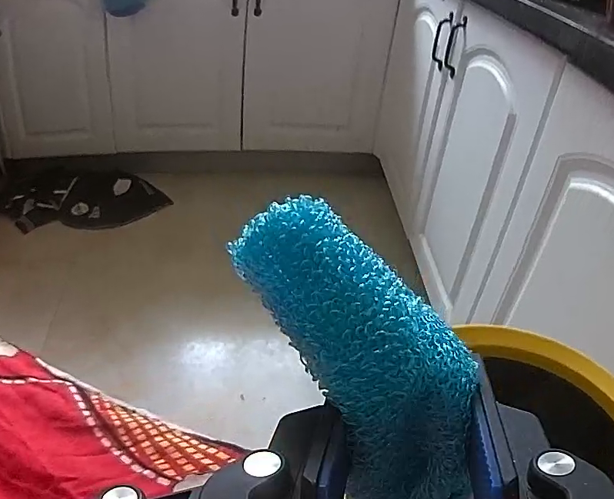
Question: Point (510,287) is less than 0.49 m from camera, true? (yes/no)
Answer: No

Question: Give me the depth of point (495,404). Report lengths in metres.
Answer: That's 0.09 m.

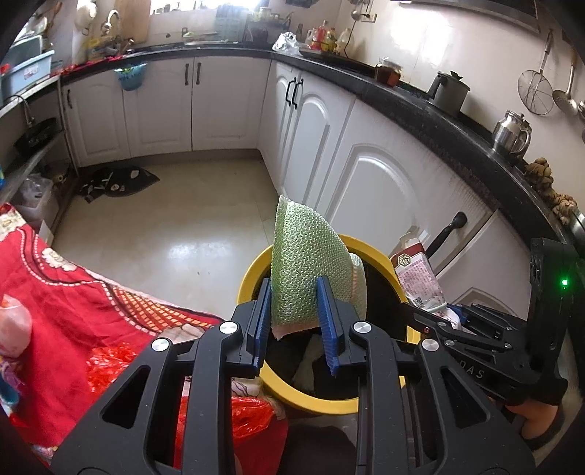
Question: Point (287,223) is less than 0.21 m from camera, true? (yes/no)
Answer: Yes

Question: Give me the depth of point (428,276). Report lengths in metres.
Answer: That's 0.18 m.

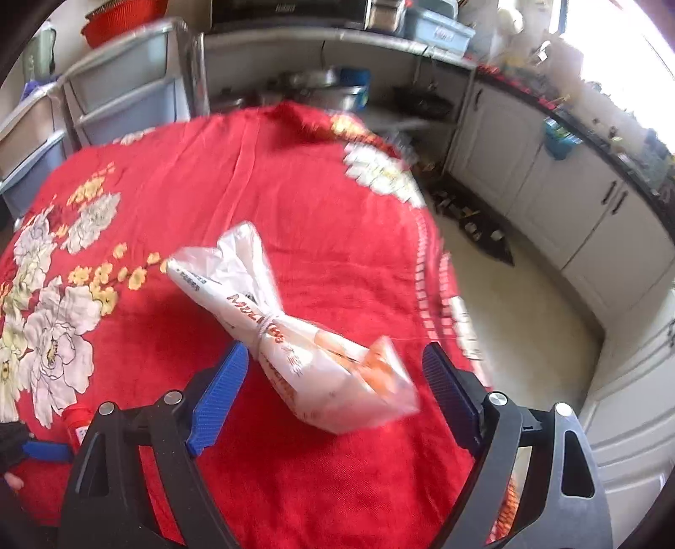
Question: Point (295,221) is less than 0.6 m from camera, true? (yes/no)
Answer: Yes

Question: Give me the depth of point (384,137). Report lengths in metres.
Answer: That's 0.95 m.

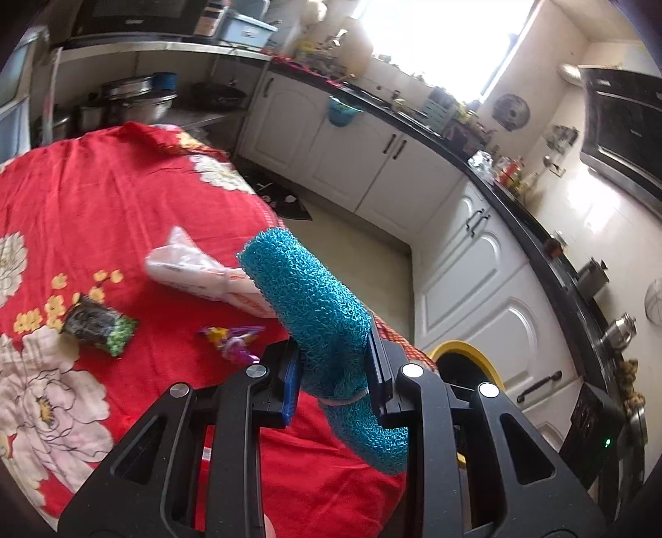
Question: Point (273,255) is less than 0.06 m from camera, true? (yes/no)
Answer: No

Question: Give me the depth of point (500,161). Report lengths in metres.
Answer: That's 1.38 m.

